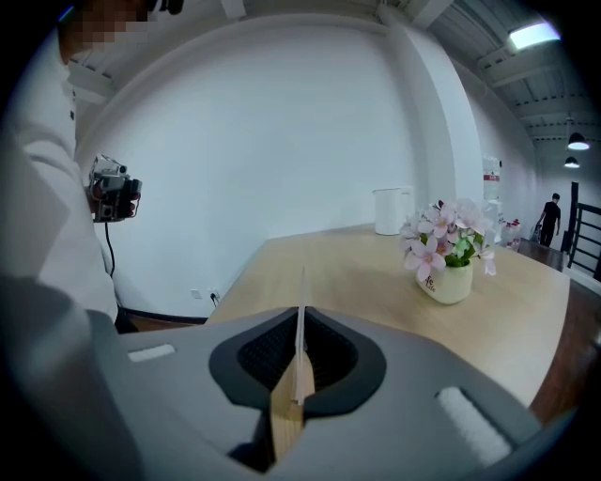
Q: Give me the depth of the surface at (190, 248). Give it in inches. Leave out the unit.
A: 38.1
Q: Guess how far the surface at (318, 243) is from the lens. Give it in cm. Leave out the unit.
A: 68.1
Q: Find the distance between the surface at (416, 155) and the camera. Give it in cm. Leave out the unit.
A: 80.7
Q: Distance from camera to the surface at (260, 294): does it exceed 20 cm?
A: yes
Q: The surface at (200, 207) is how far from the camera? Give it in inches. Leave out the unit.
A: 34.8
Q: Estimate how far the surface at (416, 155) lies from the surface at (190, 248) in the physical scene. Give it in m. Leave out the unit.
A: 1.904
